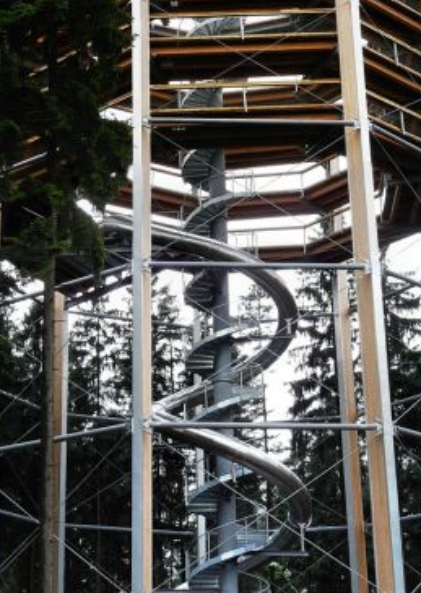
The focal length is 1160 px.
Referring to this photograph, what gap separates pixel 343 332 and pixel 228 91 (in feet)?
19.6

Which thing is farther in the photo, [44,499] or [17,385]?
[17,385]

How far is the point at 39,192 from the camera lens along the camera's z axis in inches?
619

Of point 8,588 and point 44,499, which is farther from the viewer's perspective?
point 8,588

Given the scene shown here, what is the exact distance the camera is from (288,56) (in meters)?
22.3

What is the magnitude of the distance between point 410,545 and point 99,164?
19.1m

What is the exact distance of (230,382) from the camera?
21894mm

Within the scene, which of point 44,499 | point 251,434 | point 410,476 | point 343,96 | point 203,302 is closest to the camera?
point 44,499

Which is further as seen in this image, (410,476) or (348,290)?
(410,476)

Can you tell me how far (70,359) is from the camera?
36009 mm

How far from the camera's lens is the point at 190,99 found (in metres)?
23.1

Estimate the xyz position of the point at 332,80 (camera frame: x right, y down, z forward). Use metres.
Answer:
(2.28, -4.04, 21.63)

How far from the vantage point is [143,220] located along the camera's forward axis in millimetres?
19014

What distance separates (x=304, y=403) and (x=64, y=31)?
67.6 feet

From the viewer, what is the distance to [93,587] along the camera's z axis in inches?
1371

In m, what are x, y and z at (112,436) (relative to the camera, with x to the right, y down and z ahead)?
(-2.85, 4.08, 33.81)

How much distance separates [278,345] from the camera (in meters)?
24.4

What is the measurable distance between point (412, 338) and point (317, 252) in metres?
8.80

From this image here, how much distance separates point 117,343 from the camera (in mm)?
36925

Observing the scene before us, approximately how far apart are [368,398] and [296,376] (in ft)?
58.6

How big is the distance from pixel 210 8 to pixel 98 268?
7367mm

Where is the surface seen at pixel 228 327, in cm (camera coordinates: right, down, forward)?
(35, 60, 2242)

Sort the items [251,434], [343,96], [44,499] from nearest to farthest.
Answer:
[44,499]
[343,96]
[251,434]
